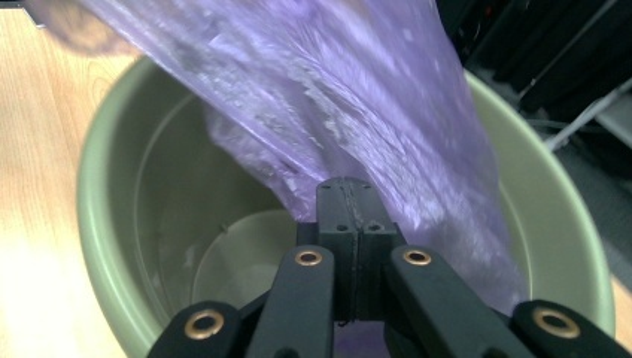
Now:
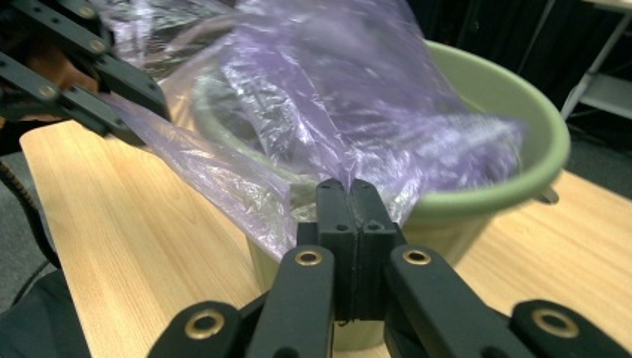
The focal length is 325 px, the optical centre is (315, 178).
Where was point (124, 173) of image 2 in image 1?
[66, 109]
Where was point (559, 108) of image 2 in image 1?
[572, 117]
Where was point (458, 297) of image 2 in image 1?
on the gripper
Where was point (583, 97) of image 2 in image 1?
[601, 114]
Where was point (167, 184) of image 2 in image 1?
hidden
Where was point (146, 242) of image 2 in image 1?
[72, 212]
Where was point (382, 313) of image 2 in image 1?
on the gripper
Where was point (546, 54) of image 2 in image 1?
[584, 56]
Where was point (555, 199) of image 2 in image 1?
hidden
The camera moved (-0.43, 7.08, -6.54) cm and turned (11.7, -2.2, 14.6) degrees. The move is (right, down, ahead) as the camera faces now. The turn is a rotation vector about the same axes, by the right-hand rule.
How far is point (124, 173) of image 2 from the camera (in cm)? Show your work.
Same point in image 1: (66, 109)
Lens distortion: small
With the camera's turn undone = (66, 109) rotated by (-11.7, 2.2, -14.6) degrees = (85, 238)
Shift in y = 238 − 173 = 65 px
Pixels from centre = 238 − 178 = 60 px
Depth = (focal length × move down − pixels from centre × move ahead) ÷ shift = (325 × 7.08 − 60 × (-6.54)) ÷ 65 = (2301 − (-392.4)) ÷ 65 = 2693.4 ÷ 65 = 41.4 cm
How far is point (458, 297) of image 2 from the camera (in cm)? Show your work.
Same point in image 1: it moves with the camera, so can't triangulate
Depth by eye ≈ 5.6 cm
